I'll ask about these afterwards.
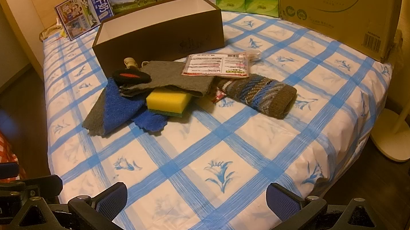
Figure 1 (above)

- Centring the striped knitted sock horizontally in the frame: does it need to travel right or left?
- left
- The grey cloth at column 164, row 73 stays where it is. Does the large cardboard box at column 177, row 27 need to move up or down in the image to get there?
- down
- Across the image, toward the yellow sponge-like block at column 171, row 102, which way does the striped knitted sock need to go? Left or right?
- left
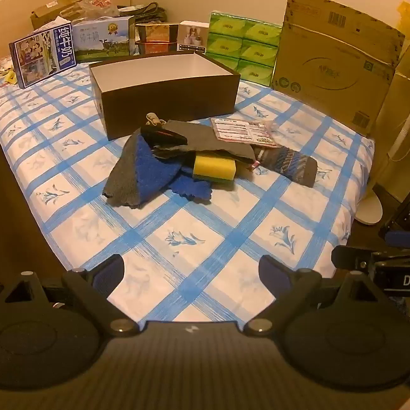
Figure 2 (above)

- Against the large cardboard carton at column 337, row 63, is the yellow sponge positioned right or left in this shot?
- left
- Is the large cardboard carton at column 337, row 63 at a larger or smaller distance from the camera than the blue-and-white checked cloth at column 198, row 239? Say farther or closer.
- farther
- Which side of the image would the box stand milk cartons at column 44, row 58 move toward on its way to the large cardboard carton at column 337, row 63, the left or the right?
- right
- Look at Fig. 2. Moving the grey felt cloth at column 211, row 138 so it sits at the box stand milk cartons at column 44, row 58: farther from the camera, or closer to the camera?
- farther
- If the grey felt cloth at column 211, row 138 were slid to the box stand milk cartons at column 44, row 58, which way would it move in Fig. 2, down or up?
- up
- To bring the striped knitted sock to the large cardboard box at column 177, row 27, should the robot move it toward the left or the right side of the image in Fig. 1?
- left
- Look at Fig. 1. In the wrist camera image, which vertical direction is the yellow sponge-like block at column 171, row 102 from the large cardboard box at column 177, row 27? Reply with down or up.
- down
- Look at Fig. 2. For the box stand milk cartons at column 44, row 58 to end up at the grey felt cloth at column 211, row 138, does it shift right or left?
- right
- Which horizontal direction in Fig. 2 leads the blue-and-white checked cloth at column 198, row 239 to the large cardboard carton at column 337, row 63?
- right
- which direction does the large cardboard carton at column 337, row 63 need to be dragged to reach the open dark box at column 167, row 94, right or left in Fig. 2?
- left
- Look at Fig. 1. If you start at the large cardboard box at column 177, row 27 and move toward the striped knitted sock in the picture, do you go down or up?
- down
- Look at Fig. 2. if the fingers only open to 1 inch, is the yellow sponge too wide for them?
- yes
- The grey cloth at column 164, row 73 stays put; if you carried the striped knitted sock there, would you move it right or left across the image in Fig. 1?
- left
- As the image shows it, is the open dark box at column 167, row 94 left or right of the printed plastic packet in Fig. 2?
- left
